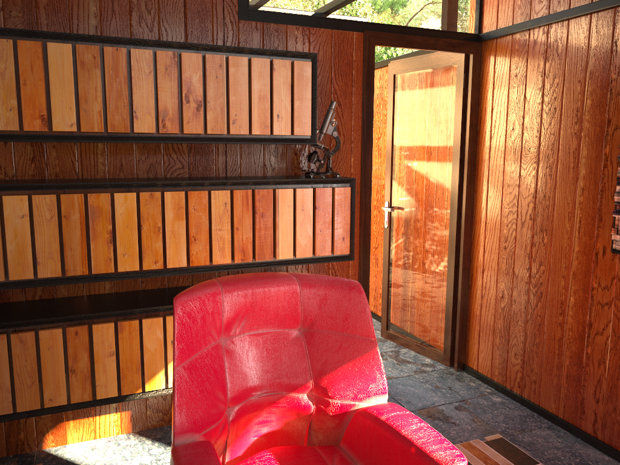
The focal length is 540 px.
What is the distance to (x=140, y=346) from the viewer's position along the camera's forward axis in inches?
87.2

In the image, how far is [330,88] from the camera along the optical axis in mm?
2690

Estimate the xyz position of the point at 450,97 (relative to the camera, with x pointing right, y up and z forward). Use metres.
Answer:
(0.83, 0.79, 3.17)

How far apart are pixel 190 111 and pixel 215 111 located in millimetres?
100

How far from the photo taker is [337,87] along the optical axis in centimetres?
270

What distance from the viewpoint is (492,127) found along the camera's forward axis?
2959mm

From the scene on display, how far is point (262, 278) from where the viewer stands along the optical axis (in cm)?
160

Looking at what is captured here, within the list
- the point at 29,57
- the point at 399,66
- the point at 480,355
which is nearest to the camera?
the point at 29,57

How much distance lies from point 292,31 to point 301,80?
0.42 m

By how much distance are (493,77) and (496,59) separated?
98 mm

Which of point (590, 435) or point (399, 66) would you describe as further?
point (399, 66)

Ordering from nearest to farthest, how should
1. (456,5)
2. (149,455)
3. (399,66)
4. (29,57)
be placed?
1. (29,57)
2. (149,455)
3. (456,5)
4. (399,66)

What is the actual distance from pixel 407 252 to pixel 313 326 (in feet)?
6.84

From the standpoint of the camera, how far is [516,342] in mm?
2880

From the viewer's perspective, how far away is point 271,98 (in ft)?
7.48

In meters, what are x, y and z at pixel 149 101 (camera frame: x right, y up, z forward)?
(-0.62, 0.50, 2.06)

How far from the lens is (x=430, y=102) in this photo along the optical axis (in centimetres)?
331

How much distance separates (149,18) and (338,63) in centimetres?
92

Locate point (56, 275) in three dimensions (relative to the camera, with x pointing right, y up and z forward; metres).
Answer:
(-0.96, -0.16, 2.02)

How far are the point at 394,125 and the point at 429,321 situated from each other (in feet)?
4.30

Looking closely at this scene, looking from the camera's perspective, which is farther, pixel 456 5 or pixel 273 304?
pixel 456 5

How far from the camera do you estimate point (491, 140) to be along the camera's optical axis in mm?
2969

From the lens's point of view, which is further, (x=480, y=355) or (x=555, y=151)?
(x=480, y=355)
